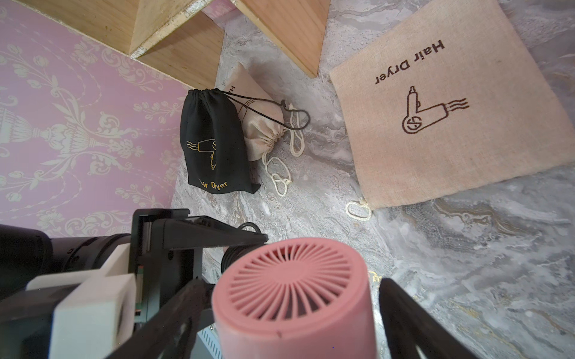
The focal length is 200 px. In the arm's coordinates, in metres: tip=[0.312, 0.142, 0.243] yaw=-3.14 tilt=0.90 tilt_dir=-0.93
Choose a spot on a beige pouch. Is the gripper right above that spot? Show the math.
Beige pouch: pixel (456, 117)
Spot straight below the gripper: (390, 247)
Offset right in the image: about 0.089 m
Offset up in the image: about 0.151 m
Image right, in the arm's axes = (cos(yaw), sin(yaw)) = (cos(-3.14), sin(-3.14)) = (-1.000, -0.002)
Image up, in the arm's axes = (-sin(yaw), cos(yaw)) = (0.002, -1.000)
Move = offset right * image right + offset up * image up = 0.089 * (-1.000, -0.002) + 0.151 * (0.002, -1.000) = (-0.089, -0.151) m
Target = tip + move = (0.312, 0.142) + (-0.089, -0.151) = (0.223, -0.009) m
Distance to move = sqrt((-0.089)^2 + (-0.151)^2) = 0.175 m
Lined up (within 0.02 m)? 0.175 >= 0.02, so no
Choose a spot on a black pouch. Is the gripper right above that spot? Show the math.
Black pouch: pixel (212, 142)
Spot straight below the gripper: (390, 247)
Offset right in the image: about -0.305 m
Offset up in the image: about 0.180 m
Image right, in the arm's axes = (cos(yaw), sin(yaw)) = (cos(-3.14), sin(-3.14)) = (-1.000, -0.002)
Image up, in the arm's axes = (-sin(yaw), cos(yaw)) = (0.002, -1.000)
Move = offset right * image right + offset up * image up = -0.305 * (-1.000, -0.002) + 0.180 * (0.002, -1.000) = (0.305, -0.179) m
Target = tip + move = (0.312, 0.142) + (0.305, -0.179) = (0.617, -0.037) m
Distance to move = sqrt(0.305^2 + (-0.179)^2) = 0.354 m
Lined up (within 0.02 m)? 0.354 >= 0.02, so no
